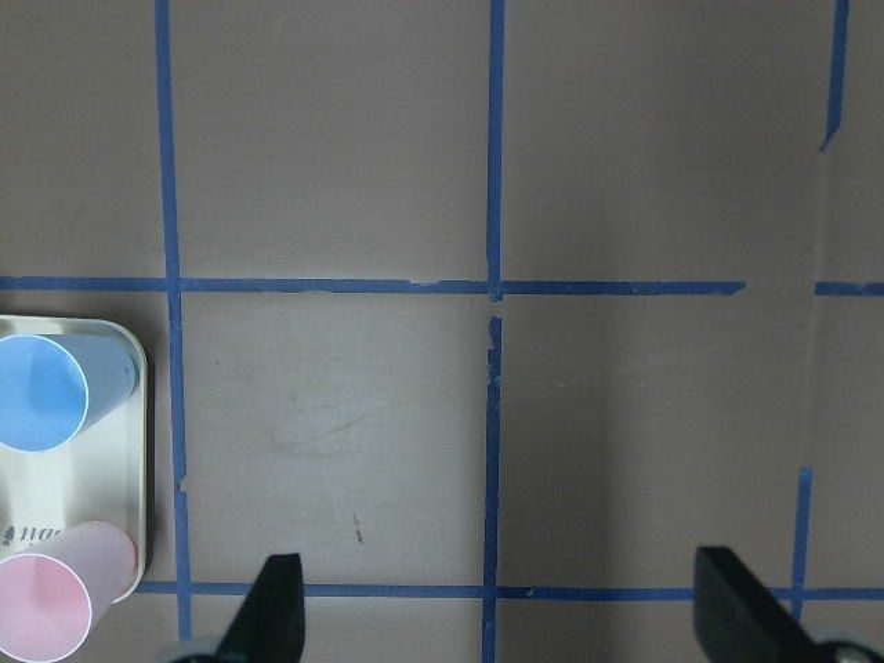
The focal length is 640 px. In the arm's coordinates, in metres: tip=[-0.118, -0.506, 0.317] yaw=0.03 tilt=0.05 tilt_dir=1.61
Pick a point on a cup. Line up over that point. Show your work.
Cup: at (62, 380)
Spot straight below the gripper: (466, 380)
Offset right in the picture ≈ -0.291 m
Offset up in the picture ≈ 0.009 m
Picture right, in the arm's axes = (cos(yaw), sin(yaw)) = (cos(0.03), sin(0.03)) = (1.000, 0.030)
Picture up, in the arm's axes = (-sin(yaw), cos(yaw)) = (-0.030, 1.000)
Move = offset right × picture right + offset up × picture up = -0.291 × (1.000, 0.030) + 0.009 × (-0.030, 1.000) = (-0.291, 0.000) m
Goal = tip + move = (-0.118, -0.506) + (-0.291, 0.000) = (-0.409, -0.506) m
Length of the move = √((-0.291)² + 0.000²) = 0.291 m
Lined up before the move (within 0.02 m)? 0.291 ≥ 0.02, so no
